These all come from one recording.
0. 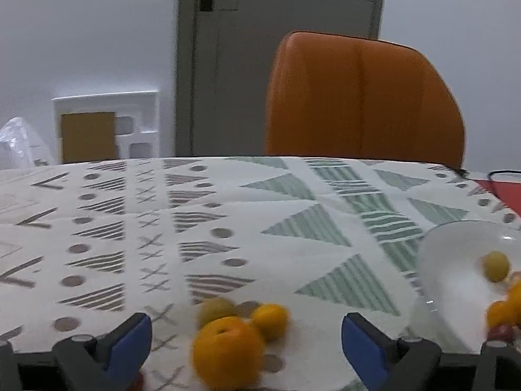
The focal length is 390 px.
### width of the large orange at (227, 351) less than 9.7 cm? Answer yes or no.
yes

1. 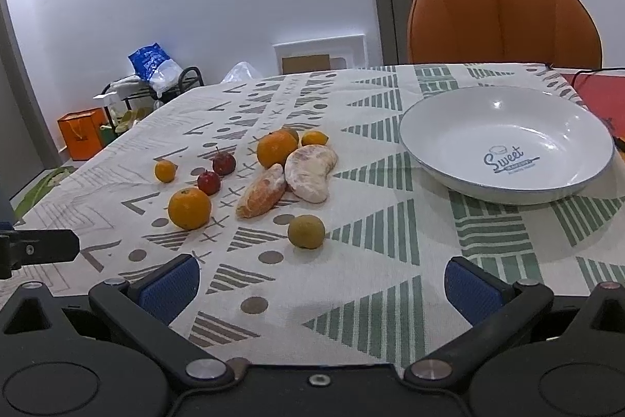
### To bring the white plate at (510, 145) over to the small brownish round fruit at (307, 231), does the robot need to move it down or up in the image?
down

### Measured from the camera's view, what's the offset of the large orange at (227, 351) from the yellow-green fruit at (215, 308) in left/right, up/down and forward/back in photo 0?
right 0.9 cm; down 1.6 cm; back 3.9 cm

